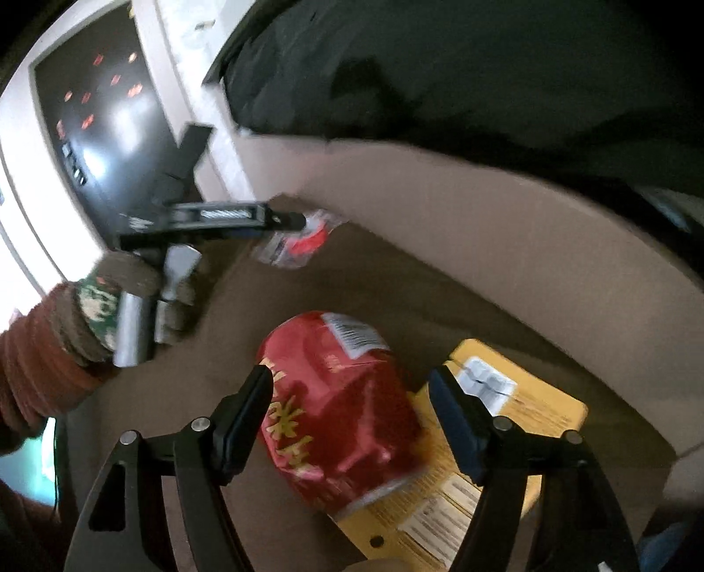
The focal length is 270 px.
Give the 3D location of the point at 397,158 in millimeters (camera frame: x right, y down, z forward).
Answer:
(36, -107, 186)

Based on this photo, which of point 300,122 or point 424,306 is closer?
point 424,306

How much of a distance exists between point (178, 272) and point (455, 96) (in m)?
0.212

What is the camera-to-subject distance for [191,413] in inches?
6.68

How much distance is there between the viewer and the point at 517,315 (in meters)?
0.170

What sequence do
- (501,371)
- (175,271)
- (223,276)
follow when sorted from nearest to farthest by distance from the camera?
1. (501,371)
2. (175,271)
3. (223,276)

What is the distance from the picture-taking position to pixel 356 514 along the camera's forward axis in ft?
0.352

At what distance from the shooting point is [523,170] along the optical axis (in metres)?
0.111

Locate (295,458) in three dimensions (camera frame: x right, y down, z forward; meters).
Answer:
(-0.027, 0.078, 0.113)

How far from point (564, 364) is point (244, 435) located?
0.187m

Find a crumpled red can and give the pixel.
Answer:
(339, 409)

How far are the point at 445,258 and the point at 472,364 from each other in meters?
0.093

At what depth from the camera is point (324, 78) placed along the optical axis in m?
0.154

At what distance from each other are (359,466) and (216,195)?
28.64 inches

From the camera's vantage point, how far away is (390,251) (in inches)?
9.83

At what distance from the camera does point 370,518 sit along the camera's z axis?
10.5 cm

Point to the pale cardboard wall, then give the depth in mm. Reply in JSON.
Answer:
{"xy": [484, 211], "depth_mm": 151}

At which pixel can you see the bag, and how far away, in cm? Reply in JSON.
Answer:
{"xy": [299, 242], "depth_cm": 26.5}

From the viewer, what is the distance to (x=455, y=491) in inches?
4.16

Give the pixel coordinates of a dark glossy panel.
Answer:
(101, 132)

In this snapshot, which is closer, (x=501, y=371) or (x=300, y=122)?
(x=501, y=371)

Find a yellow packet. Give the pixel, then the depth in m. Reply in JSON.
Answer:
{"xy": [539, 405], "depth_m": 0.123}
